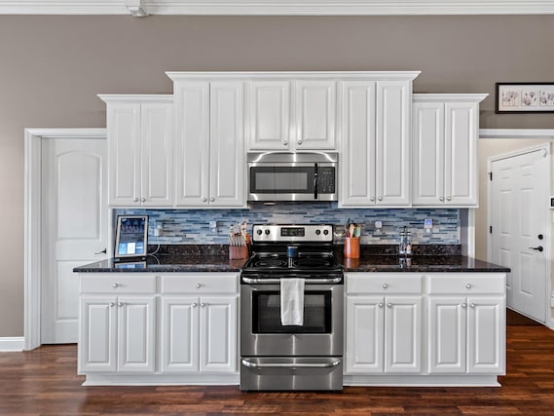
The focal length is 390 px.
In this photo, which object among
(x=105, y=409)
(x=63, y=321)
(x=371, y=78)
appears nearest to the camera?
(x=105, y=409)

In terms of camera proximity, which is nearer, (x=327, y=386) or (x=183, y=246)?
(x=327, y=386)

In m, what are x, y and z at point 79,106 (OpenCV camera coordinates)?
(-1.90, -0.98, 3.79)

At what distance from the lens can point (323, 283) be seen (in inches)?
115

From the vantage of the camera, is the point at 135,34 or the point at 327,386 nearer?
the point at 327,386

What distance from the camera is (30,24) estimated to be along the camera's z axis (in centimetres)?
380

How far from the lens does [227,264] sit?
10.2ft

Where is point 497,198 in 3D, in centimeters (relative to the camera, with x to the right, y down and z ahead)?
(312, -14, 540)

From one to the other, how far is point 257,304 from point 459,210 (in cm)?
214

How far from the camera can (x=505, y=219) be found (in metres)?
5.18

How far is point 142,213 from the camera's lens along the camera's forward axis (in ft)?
12.4

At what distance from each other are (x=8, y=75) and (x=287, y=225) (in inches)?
120

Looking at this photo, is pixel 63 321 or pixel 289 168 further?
pixel 63 321

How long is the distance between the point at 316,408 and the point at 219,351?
829 mm

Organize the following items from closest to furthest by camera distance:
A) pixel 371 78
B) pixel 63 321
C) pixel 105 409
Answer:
pixel 105 409 → pixel 371 78 → pixel 63 321

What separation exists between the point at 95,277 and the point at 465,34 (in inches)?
155

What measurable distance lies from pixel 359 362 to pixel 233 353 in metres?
0.97

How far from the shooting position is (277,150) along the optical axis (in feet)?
10.8

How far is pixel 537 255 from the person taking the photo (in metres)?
4.54

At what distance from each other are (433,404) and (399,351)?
0.41m

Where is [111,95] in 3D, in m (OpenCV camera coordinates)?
(-1.40, -0.95, 3.33)

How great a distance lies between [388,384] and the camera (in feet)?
9.84

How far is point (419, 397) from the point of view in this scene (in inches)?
111
